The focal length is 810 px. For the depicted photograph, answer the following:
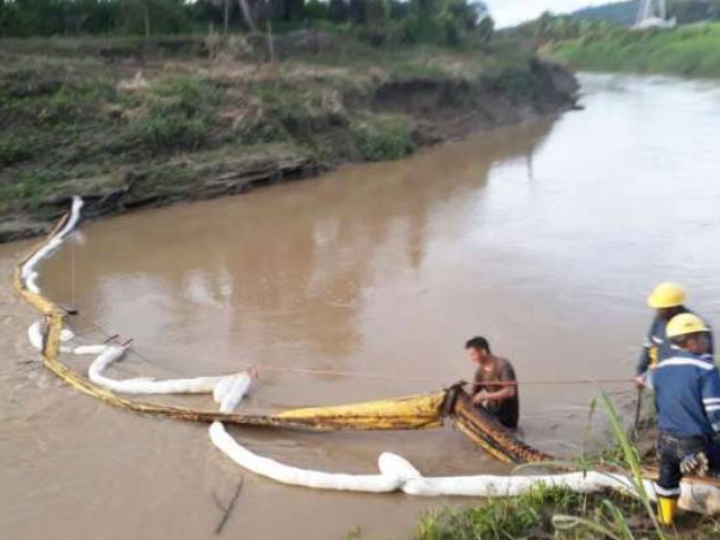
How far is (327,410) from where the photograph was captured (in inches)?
250

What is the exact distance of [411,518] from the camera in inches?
205

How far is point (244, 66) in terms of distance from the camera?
24.1 m

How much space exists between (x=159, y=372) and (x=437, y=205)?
966 centimetres

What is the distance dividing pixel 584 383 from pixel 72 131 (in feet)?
48.9

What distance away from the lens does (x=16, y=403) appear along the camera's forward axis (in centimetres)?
773

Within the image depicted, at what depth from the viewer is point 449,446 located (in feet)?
20.4

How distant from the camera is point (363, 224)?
15.6 metres

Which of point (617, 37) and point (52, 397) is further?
point (617, 37)

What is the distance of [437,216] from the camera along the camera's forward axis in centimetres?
1591

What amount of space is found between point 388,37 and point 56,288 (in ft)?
78.3

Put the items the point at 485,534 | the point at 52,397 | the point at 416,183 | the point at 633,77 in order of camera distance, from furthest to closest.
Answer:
the point at 633,77
the point at 416,183
the point at 52,397
the point at 485,534

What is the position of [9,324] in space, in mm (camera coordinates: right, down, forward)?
(-4408, 687, 10319)

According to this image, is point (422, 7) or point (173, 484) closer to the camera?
point (173, 484)

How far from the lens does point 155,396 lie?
7639 millimetres

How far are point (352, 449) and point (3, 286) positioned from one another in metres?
8.07

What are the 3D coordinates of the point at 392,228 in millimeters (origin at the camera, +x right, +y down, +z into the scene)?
(595, -760, 15079)

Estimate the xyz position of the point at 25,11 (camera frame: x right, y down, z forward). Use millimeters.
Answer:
(-10346, -7983, 25349)

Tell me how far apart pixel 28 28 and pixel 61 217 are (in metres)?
11.2

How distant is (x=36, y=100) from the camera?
746 inches

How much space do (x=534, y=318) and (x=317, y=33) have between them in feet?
73.9

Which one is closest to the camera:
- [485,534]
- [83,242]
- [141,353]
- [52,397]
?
[485,534]

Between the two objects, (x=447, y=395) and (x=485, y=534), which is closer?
(x=485, y=534)
